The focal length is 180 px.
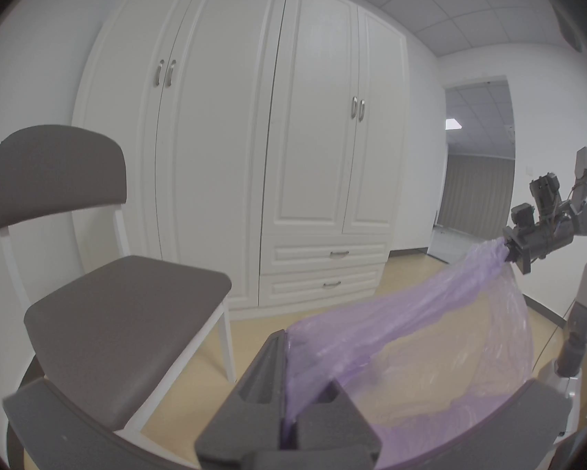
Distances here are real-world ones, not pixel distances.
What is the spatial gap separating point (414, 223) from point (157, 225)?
2.398 m

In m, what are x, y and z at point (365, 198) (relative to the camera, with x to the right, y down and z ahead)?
(0.363, -0.186, 0.862)

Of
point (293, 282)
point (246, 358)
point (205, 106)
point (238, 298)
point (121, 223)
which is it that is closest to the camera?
point (121, 223)

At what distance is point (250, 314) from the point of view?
822 millimetres

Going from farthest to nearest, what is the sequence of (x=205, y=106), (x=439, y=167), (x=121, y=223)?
1. (x=439, y=167)
2. (x=205, y=106)
3. (x=121, y=223)

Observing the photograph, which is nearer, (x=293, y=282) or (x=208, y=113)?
(x=208, y=113)

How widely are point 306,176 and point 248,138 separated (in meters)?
0.273

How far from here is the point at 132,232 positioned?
524 millimetres

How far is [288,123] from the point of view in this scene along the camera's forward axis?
628 millimetres

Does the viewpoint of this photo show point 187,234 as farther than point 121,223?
Yes

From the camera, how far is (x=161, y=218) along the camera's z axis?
0.557 metres

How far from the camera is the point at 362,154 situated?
786 millimetres

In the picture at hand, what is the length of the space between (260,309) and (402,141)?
46.69 inches

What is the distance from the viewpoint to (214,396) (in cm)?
42.2

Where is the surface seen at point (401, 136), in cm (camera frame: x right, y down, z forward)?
(60.2, -55.0, 84.3)

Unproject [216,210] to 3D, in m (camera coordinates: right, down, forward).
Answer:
(-0.284, -0.093, 0.628)

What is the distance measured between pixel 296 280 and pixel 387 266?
49.62 inches

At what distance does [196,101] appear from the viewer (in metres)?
0.488

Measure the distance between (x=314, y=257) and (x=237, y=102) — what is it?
2.370 ft

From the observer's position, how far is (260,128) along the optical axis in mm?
598

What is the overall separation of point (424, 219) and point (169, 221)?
8.455 ft

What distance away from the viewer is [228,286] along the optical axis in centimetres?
37.1

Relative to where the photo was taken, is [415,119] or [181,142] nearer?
[181,142]
